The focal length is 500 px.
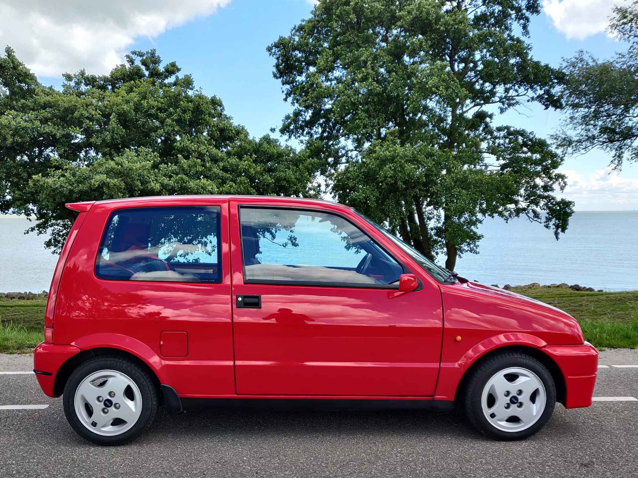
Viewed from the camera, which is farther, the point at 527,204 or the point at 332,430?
the point at 527,204

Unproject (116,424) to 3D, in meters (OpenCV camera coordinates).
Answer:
(-1.45, 1.33, 3.60)

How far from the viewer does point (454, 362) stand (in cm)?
360

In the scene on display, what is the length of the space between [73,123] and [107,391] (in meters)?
12.1

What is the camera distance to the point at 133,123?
14.6 m

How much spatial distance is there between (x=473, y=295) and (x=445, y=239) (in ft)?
47.4

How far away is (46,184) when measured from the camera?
11805mm

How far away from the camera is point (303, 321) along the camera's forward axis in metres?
3.53

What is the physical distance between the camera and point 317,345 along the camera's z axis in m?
3.54

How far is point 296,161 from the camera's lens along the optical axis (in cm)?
1582

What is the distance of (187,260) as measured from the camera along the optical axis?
3.70 meters

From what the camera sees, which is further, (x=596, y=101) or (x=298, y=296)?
(x=596, y=101)

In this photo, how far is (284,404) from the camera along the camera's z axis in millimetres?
3615

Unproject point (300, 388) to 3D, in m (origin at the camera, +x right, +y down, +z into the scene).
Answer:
(-0.13, 1.07, 3.58)

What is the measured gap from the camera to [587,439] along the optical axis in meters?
3.68

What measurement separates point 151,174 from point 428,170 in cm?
797

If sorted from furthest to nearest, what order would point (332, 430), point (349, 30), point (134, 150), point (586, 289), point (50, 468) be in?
1. point (586, 289)
2. point (349, 30)
3. point (134, 150)
4. point (332, 430)
5. point (50, 468)

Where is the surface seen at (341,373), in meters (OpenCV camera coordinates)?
(0.16, 0.96, 3.57)

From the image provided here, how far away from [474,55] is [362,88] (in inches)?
198

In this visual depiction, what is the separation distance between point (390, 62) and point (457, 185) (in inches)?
195

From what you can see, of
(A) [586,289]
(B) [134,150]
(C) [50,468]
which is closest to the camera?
(C) [50,468]

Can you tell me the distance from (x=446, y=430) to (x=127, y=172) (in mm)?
10610

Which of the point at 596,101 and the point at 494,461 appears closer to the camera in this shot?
the point at 494,461
